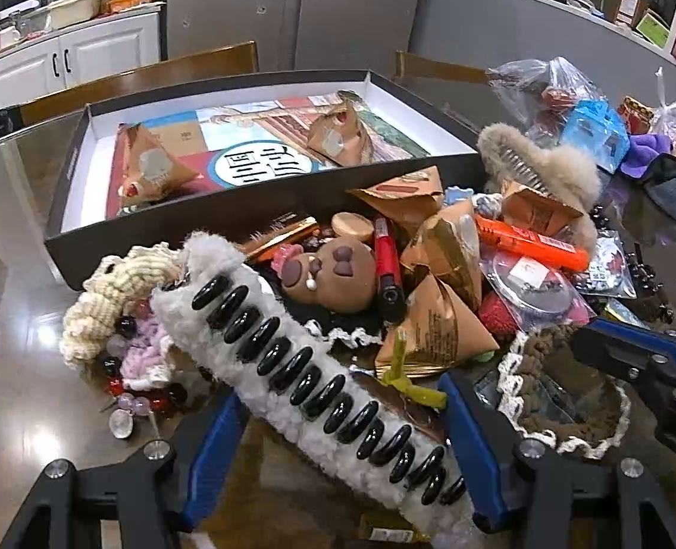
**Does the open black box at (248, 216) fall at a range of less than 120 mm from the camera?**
No.

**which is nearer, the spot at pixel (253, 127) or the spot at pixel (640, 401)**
The spot at pixel (640, 401).

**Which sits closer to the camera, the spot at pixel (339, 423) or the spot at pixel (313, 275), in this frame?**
The spot at pixel (339, 423).

